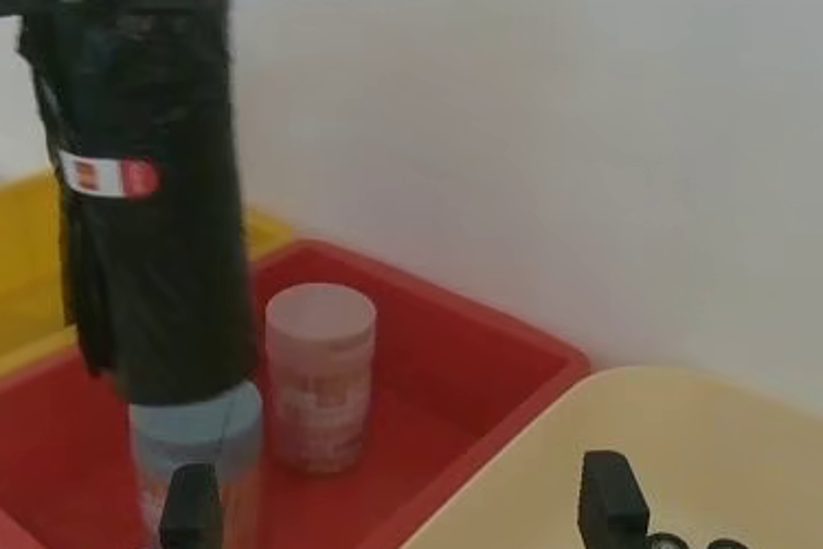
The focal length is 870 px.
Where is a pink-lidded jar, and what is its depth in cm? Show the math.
Location: (321, 323)
Edges: (321, 284), (321, 473)
Size in pixels = 473 - 284 = 189 px
Physical size ≈ 8.9 cm
Distance = focal length × physical size / size in pixels = 870 × 8.9 / 189 = 41.0 cm
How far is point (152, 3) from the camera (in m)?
0.21
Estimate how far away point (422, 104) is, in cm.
42.5
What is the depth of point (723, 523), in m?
0.39
